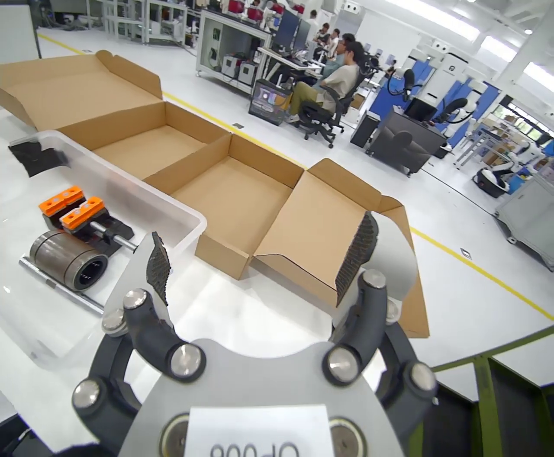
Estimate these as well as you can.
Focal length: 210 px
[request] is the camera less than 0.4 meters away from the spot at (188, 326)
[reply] yep
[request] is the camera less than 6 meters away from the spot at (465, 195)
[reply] yep
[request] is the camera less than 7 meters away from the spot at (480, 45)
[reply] yep
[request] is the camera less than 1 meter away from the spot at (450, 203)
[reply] nope
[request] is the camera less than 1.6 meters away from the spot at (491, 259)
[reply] nope
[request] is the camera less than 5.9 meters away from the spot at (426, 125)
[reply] yep
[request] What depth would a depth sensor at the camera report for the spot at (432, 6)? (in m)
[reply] 3.89 meters
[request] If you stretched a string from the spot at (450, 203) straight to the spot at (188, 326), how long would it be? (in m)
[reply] 3.71 meters
